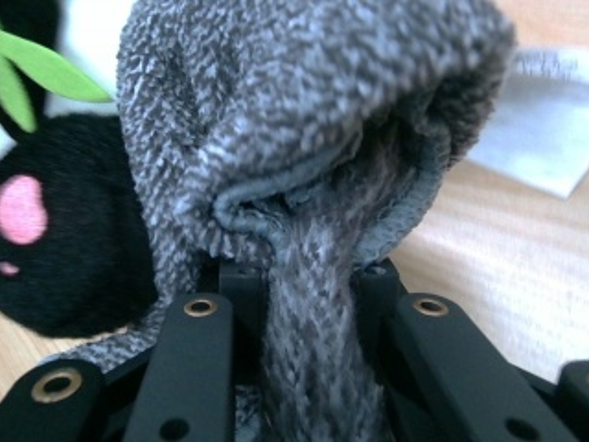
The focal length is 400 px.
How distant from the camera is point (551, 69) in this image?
0.155 m

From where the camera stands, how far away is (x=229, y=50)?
0.237 ft

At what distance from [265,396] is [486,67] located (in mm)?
68

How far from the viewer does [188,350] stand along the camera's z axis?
6.0 centimetres

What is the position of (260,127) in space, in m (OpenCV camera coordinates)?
(-0.006, -0.015, 0.063)

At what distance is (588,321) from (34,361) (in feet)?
0.757

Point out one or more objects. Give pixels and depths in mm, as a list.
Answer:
- grey knitted sock (311, 111): 60 mm
- white label (553, 120): 146 mm

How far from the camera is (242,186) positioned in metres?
0.071

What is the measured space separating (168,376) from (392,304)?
0.142ft

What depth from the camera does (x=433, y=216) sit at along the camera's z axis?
0.148m

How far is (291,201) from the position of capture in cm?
8.0

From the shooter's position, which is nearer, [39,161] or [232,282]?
[232,282]

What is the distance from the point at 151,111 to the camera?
8.2cm

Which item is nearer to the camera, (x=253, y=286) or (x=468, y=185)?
(x=253, y=286)

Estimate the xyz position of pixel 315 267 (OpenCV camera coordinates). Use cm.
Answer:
(0.4, 0.9, 7.4)

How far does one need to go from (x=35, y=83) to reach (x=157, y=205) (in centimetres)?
8.1

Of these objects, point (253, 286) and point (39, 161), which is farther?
point (39, 161)

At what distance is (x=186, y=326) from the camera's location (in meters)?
0.066
